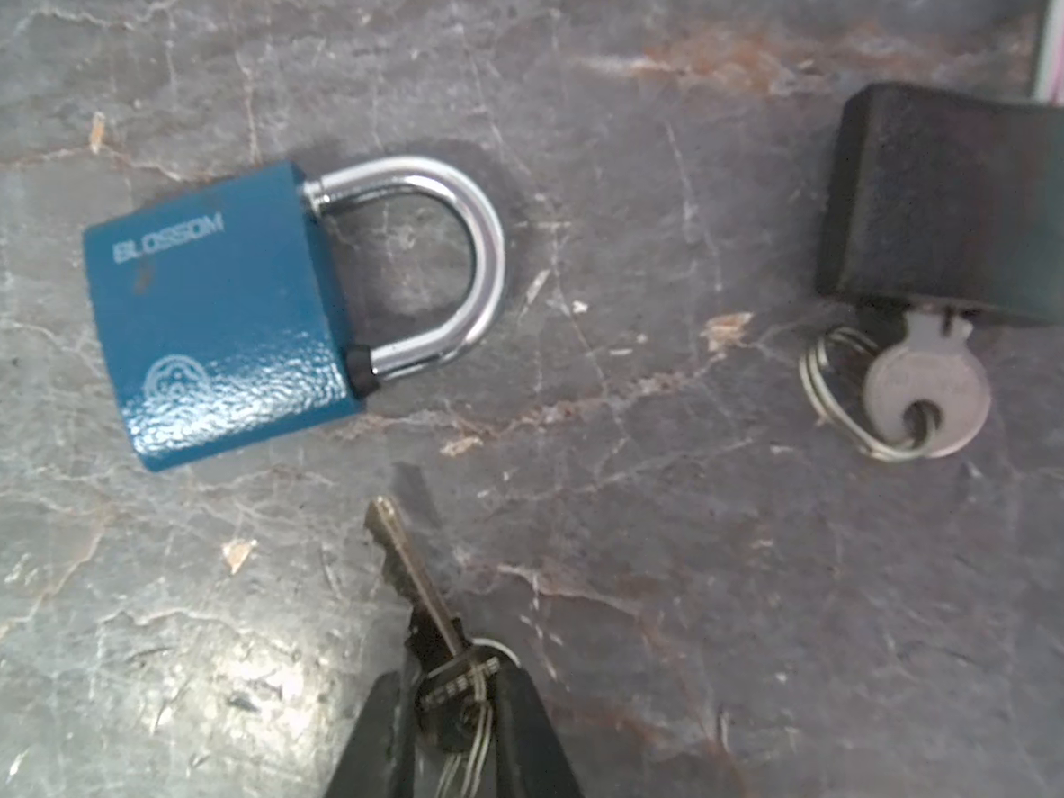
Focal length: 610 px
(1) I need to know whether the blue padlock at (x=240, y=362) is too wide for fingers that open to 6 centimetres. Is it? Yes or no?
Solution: No.
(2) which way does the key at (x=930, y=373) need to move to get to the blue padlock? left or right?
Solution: left
